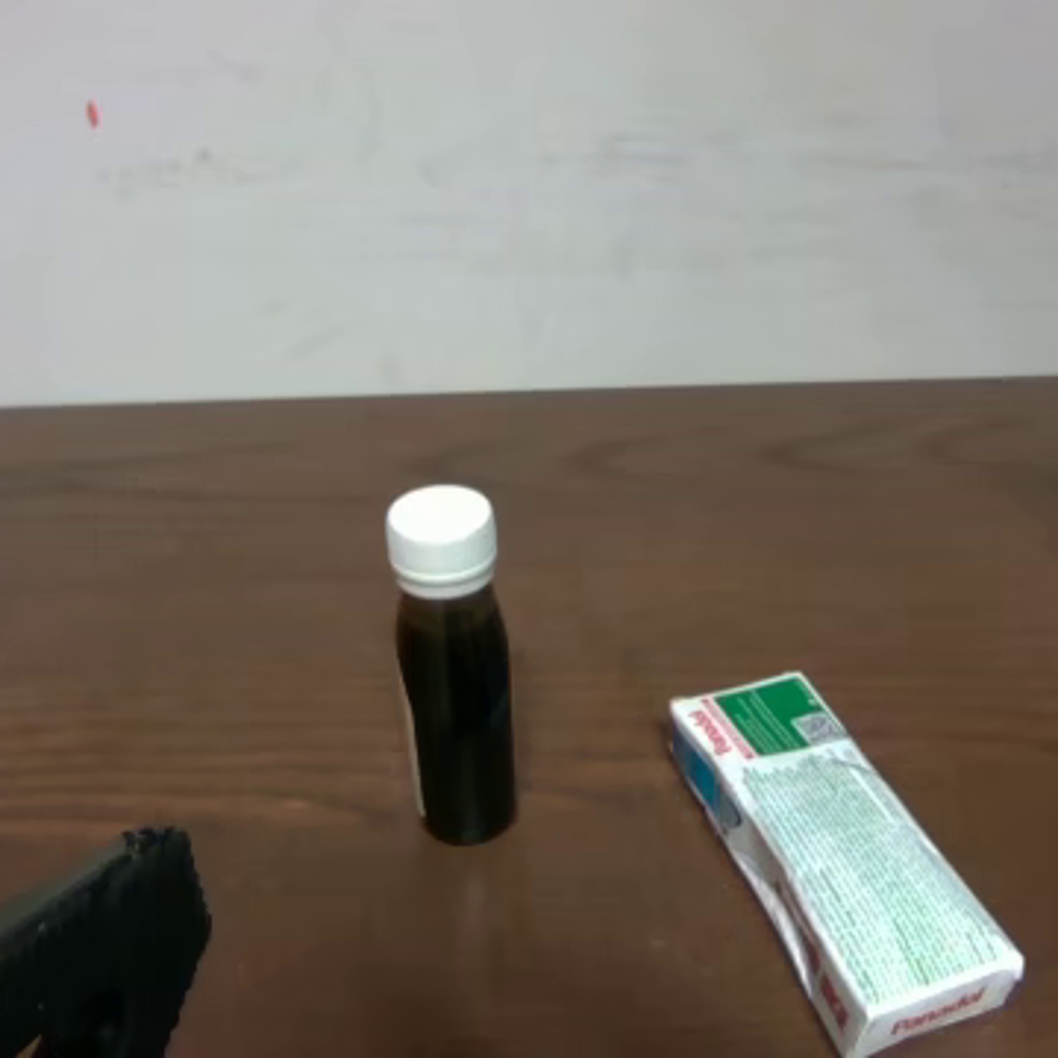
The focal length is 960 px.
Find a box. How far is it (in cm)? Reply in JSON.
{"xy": [909, 965], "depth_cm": 24.0}
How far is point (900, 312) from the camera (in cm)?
61.3
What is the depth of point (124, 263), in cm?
54.7
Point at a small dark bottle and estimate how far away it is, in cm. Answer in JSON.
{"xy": [439, 524], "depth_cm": 25.8}
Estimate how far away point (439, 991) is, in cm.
26.2
